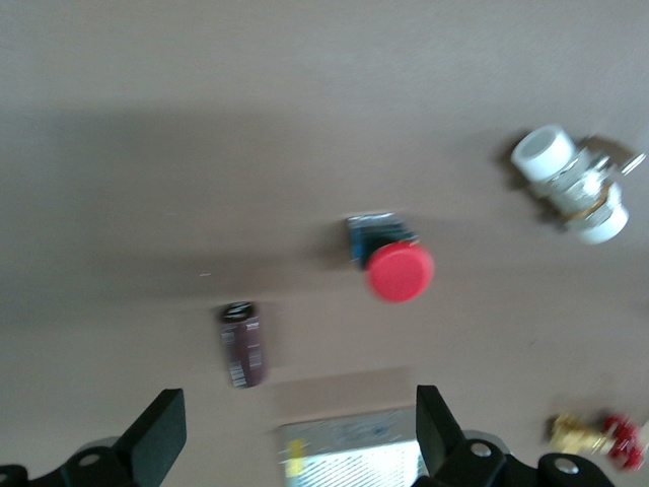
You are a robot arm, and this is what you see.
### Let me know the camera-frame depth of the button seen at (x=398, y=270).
0.241 m

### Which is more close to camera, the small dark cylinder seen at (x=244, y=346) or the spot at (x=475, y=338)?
the small dark cylinder seen at (x=244, y=346)

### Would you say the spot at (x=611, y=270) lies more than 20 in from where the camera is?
no

